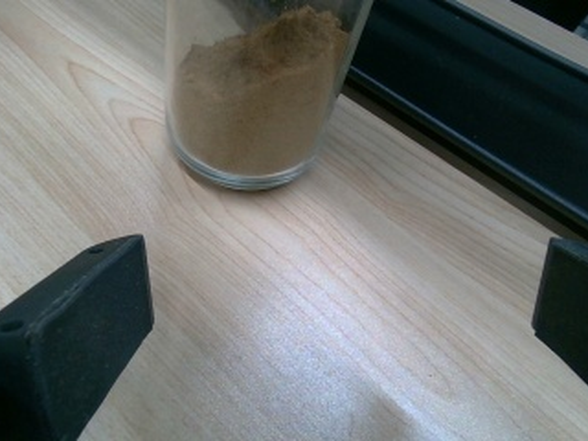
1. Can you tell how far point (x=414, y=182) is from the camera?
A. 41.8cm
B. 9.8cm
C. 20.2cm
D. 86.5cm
C
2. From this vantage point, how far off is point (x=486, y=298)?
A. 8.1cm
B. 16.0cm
B
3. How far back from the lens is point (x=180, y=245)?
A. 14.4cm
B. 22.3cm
A
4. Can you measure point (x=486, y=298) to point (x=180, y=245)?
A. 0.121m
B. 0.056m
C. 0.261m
A
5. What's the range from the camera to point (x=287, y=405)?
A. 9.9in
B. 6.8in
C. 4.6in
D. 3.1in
C
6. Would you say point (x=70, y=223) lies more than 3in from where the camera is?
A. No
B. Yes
B
